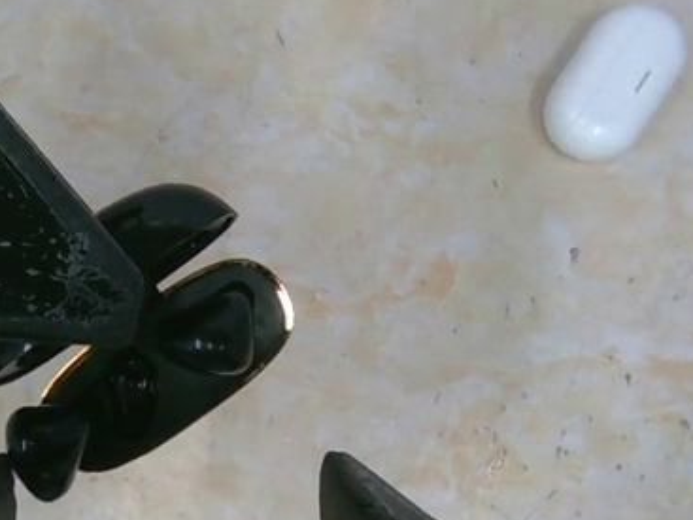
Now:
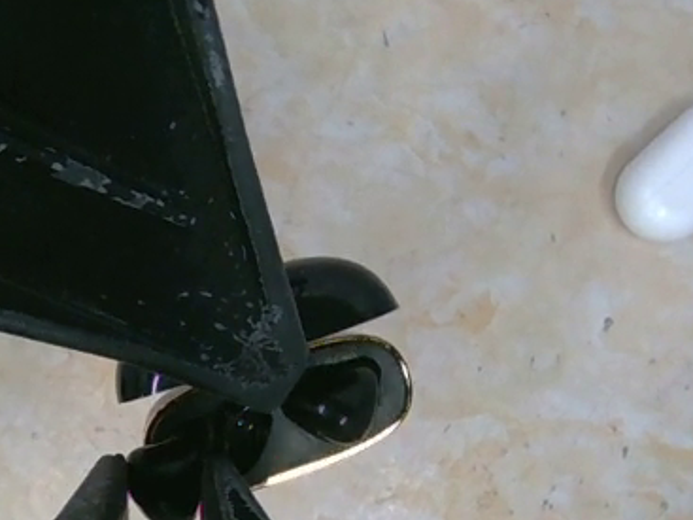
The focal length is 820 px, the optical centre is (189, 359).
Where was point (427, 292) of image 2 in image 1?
[383, 267]
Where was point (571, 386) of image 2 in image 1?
[553, 326]
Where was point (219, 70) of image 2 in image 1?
moved
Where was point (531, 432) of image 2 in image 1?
[525, 381]
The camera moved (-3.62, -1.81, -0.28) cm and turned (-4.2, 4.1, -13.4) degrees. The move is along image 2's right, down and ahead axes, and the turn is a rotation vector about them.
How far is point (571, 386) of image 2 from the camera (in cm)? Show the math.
Match in image 1: (553, 326)
Lens distortion: small
With the camera's turn undone = (553, 326) rotated by (4.2, -4.1, 13.4) degrees = (491, 344)
Parallax in x = 491 - 571 = -80 px
Pixels from centre = 491 - 189 = 302 px
Depth = (focal length * move right - pixels from centre * move ahead) / parallax = (820 * (-3.62) - 302 * (-0.28)) / (-80) = (-2968.4 - (-84.56)) / (-80) = -2883.84 / (-80) = 36.0 cm
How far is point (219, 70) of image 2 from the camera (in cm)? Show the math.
Match in image 1: it moved, so can't triangulate
Estimated depth ~ 10.5 cm
